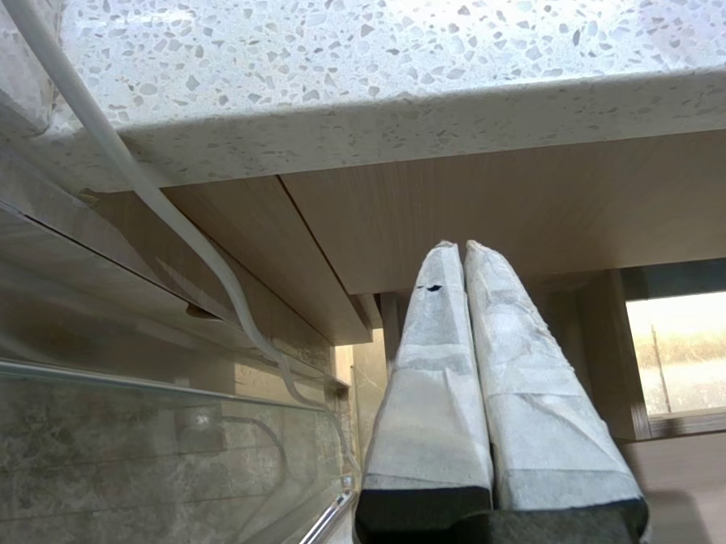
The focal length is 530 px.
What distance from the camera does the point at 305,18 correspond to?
0.176m

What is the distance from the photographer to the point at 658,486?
2.029ft

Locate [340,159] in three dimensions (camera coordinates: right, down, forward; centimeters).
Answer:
(-0.8, -4.1, 19.6)

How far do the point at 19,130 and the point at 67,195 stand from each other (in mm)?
34

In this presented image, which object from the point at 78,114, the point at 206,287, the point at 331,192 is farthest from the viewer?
the point at 206,287

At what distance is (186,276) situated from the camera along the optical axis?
28.6 centimetres

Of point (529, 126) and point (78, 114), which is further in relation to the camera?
point (529, 126)

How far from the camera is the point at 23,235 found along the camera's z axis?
19.3 centimetres

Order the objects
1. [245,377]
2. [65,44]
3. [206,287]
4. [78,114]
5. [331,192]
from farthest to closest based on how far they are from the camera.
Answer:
[245,377] → [206,287] → [331,192] → [65,44] → [78,114]

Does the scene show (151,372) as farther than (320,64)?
Yes

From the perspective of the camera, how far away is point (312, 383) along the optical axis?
645 millimetres

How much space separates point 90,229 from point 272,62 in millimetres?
97

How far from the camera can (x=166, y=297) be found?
0.275m

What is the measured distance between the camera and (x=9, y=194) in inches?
6.85

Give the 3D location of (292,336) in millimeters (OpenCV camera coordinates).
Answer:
(-67, 63, 513)

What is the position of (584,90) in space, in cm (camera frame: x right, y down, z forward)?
(7.0, -5.8, 16.5)

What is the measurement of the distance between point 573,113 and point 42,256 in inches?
7.90

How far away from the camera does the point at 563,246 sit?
38.9 cm

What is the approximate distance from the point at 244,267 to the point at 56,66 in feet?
0.772

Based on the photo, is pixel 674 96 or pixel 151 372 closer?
pixel 674 96

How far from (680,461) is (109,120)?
28.23 inches

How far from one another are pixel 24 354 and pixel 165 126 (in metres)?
0.119

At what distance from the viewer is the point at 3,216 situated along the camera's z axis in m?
0.179
